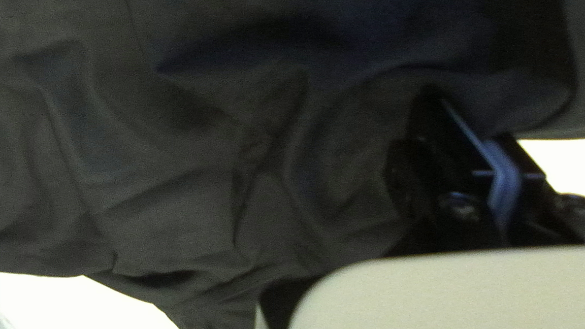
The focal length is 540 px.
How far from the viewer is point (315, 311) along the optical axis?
0.079m

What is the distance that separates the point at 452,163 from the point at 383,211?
7.2cm

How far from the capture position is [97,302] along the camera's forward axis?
0.387 m

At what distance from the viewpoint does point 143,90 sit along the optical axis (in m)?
0.234

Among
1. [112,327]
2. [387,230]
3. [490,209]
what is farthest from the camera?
[112,327]

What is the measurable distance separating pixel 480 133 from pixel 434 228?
1.44 inches

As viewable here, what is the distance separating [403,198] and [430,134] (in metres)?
0.017

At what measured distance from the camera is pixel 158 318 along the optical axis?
0.368 m

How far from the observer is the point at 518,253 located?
0.089 meters

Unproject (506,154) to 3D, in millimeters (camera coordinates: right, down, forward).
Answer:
(48, -2, 135)

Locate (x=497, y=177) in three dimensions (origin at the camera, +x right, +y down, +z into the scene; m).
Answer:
(0.044, 0.003, 0.129)

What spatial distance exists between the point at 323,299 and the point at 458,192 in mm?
57

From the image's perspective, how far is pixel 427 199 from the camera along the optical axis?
12.8 centimetres

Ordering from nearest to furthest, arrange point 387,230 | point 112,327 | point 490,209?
point 490,209 → point 387,230 → point 112,327

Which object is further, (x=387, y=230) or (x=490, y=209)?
(x=387, y=230)

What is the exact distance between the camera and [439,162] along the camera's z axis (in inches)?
5.49

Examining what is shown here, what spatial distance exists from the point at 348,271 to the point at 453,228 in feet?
0.124

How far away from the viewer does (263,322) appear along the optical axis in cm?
10.4

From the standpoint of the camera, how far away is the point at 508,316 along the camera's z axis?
0.257 feet

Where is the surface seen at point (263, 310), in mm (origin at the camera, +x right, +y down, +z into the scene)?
(-5, 27, 102)

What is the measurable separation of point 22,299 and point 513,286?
17.14 inches
